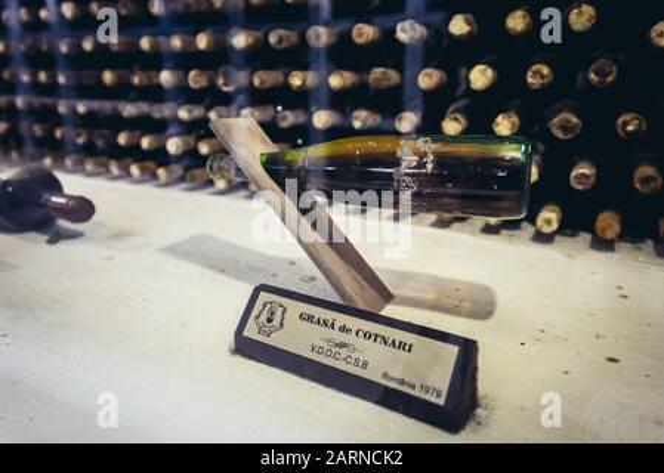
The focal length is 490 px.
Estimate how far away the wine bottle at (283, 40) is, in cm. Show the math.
Edge pixels: (267, 39), (299, 39)
Real span ≈ 7.4 cm
Span in the image = 299 − 267 = 32 px
Depth = focal length × real span ÷ span in the image = 490 × 7.4 ÷ 32 = 113.3 cm
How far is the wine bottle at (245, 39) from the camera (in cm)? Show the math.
Edge pixels: (228, 39), (261, 39)
Real span ≈ 7.9 cm
Span in the image = 261 − 228 = 33 px
Depth = focal length × real span ÷ span in the image = 490 × 7.9 ÷ 33 = 117.3 cm
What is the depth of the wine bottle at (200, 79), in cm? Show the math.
Edge pixels: (186, 79), (214, 79)
Real span ≈ 7.0 cm
Span in the image = 214 − 186 = 28 px
Depth = focal length × real span ÷ span in the image = 490 × 7.0 ÷ 28 = 122.5 cm
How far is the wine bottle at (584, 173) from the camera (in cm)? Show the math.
Edge pixels: (583, 160), (583, 190)
Real span ≈ 5.5 cm
Span in the image = 190 − 160 = 30 px
Depth = focal length × real span ÷ span in the image = 490 × 5.5 ÷ 30 = 89.8 cm
